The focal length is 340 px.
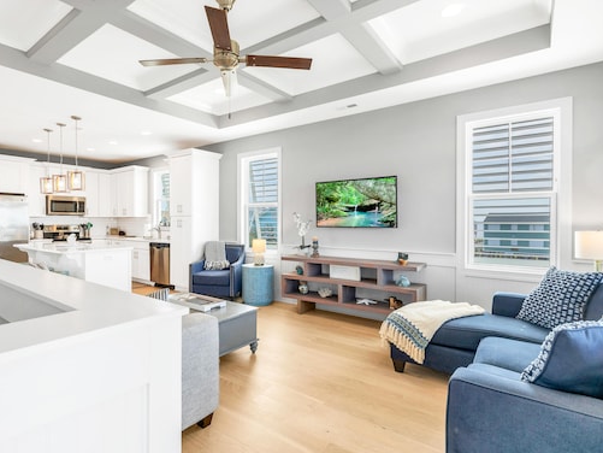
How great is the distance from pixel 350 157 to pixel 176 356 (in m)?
3.90

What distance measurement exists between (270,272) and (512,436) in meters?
3.86

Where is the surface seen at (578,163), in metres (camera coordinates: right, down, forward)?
(2.44, -0.56, 3.33)

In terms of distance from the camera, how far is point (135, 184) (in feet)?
22.0

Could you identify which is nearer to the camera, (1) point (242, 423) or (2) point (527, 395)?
(2) point (527, 395)

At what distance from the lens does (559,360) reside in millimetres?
1361

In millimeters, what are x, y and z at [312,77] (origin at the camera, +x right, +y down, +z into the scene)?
(106, -1689, 3959)

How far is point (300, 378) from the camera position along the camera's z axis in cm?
267

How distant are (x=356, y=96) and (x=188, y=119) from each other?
2.21m

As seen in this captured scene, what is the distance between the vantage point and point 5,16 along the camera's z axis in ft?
8.18

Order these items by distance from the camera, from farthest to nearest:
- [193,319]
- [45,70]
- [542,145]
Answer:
[542,145], [45,70], [193,319]

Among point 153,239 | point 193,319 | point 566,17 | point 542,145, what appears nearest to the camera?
point 193,319

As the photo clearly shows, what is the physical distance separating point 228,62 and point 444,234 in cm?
287

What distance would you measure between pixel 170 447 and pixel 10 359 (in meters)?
0.55

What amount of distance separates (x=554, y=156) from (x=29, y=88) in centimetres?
512

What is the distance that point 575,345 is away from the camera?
1.34 meters

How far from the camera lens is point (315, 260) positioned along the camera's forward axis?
4360 mm

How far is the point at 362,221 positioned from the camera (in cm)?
438

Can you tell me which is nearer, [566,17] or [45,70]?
[566,17]

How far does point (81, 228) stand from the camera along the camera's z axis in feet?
22.5

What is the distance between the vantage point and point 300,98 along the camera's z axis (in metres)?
4.21

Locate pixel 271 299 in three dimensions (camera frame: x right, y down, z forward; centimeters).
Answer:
(-46, 107, 502)

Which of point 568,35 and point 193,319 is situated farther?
point 568,35
